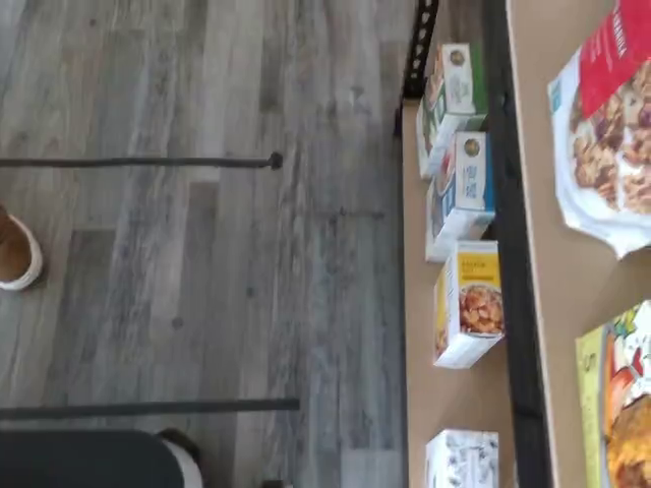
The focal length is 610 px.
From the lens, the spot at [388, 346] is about 1058 millimeters away.
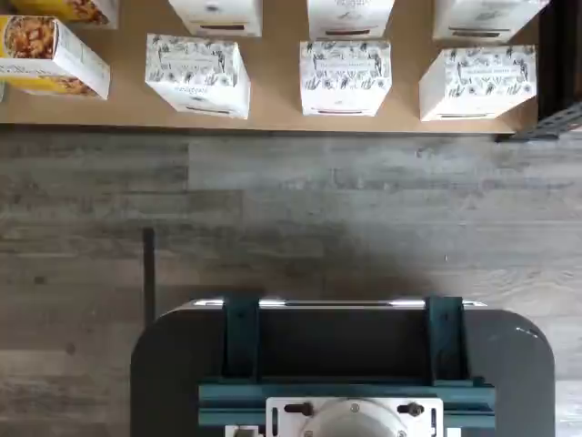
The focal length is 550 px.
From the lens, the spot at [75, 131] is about 1001 millimeters away.
